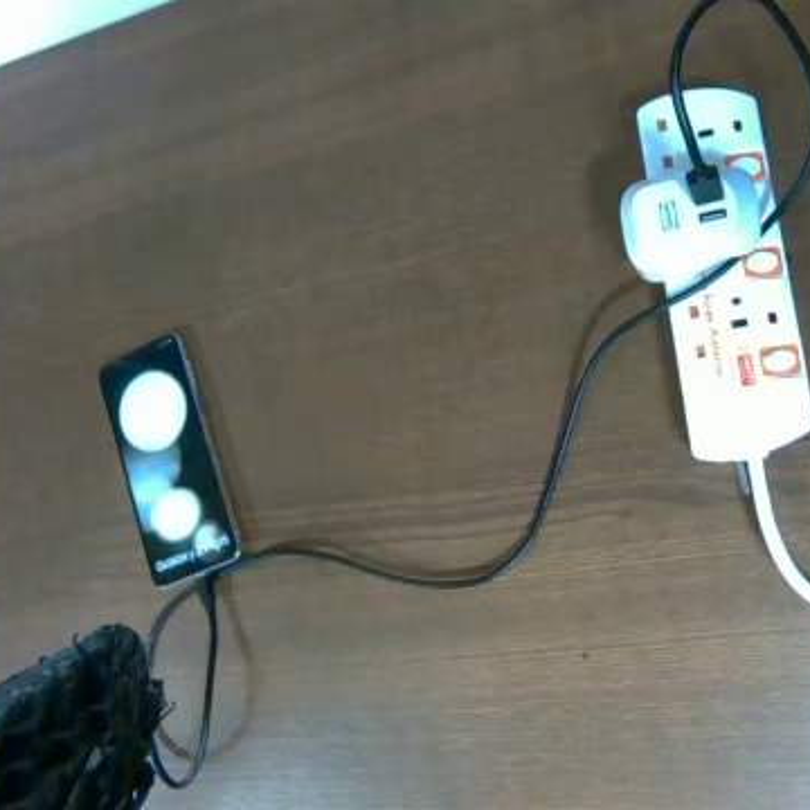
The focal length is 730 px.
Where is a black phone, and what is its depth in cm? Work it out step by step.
Location: (147, 381)
Edges: (139, 349), (199, 575)
Span in the image = sqrt((199 - 139)^2 + (575 - 349)^2) = 234 px
True span ≈ 16.5 cm
Distance from the camera = focal length * true span / span in the image = 730 * 16.5 / 234 = 51.5 cm
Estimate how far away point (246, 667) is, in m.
0.480
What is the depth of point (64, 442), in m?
0.534
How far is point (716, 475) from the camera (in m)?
0.414
